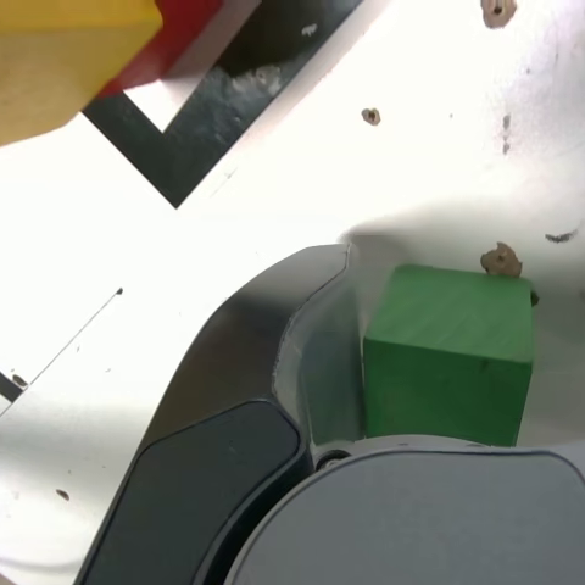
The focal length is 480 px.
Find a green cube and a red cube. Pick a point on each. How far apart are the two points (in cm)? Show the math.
Green cube: pixel (452, 354), depth: about 11.3 cm
Red cube: pixel (173, 42), depth: about 11.9 cm
Offset in the image plane: about 10.4 cm
Depth offset = 11.9 - 11.3 = 0.6 cm
Distance = sqrt(offset in the image plane^2 + depth offset^2) = sqrt(10.4^2 + 0.6^2) = 10.4 cm
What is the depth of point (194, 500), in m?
0.06
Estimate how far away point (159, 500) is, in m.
0.06
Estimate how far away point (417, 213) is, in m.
0.14
